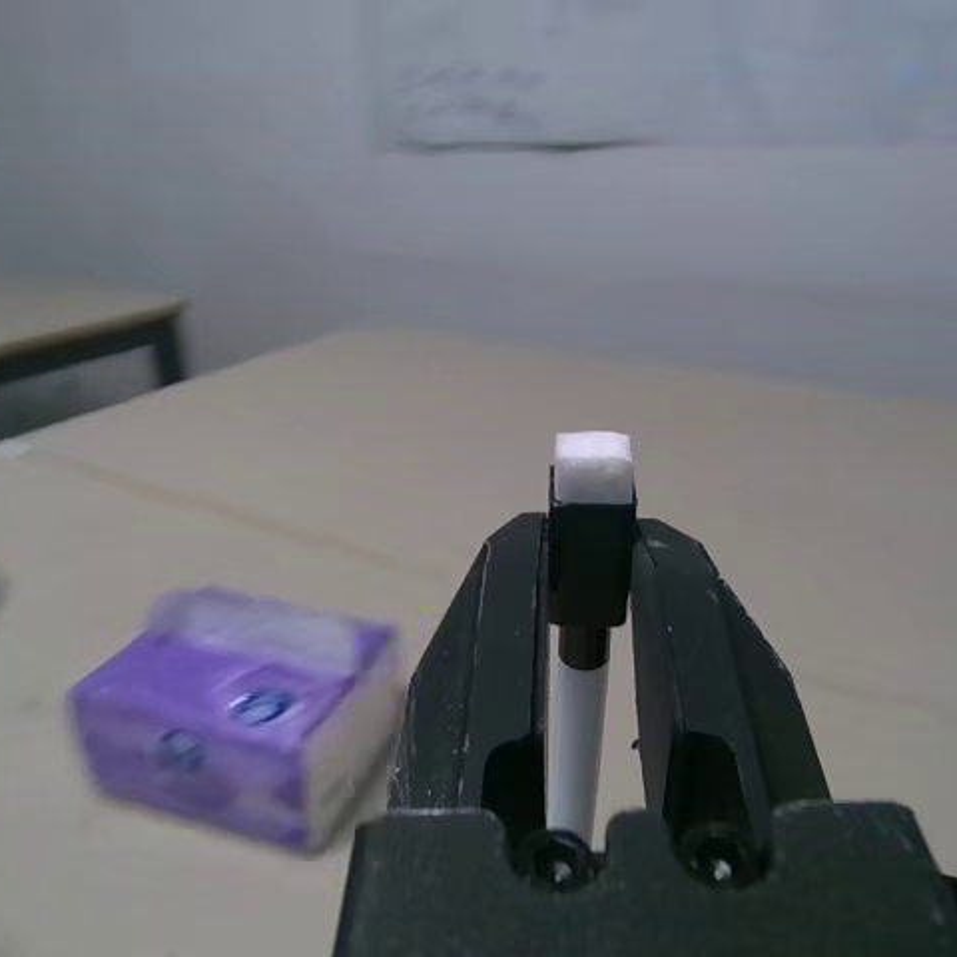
The object referred to as the tissue box at <246, 712> is roughly 13.8 cm long.
To fit around the tissue box at <246, 712>, the fingers should spread 9.8 cm.
The distance from the camera to the tissue box at <246, 712> is 33.2 cm.
